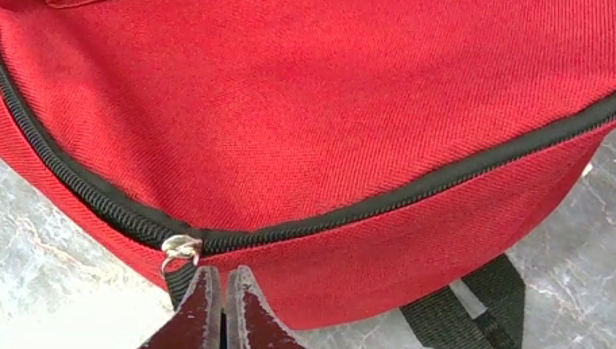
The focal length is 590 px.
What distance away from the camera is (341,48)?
243 millimetres

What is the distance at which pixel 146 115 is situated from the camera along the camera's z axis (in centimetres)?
21.8

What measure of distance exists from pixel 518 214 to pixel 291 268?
0.257 feet

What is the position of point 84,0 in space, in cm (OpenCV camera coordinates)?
(-10.6, -8.2, 27.0)

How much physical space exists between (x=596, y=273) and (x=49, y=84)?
0.249 metres

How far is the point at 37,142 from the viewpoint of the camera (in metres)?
0.186

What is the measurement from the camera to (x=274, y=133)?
0.694 ft

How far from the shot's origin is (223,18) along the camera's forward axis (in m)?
0.265

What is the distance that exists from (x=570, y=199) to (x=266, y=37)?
16.2 cm

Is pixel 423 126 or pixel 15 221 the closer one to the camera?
pixel 423 126

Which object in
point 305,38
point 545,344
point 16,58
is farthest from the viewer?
point 545,344

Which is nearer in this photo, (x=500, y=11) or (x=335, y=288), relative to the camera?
(x=335, y=288)

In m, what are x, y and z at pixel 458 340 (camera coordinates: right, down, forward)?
(0.067, 0.075, 0.270)

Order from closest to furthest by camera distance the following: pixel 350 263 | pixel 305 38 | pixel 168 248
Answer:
pixel 168 248 < pixel 350 263 < pixel 305 38

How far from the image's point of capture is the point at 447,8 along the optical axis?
241mm

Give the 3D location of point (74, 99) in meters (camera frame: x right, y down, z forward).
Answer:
(-0.082, -0.027, 0.198)

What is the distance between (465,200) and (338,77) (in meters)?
0.073

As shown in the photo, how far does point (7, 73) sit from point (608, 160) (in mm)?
271

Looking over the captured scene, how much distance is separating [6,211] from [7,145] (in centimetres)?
10.9

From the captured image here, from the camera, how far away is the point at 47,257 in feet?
0.929

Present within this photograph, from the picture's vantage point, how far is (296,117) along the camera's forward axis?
0.216m

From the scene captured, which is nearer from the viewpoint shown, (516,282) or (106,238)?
(106,238)

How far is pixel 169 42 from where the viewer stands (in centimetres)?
25.8
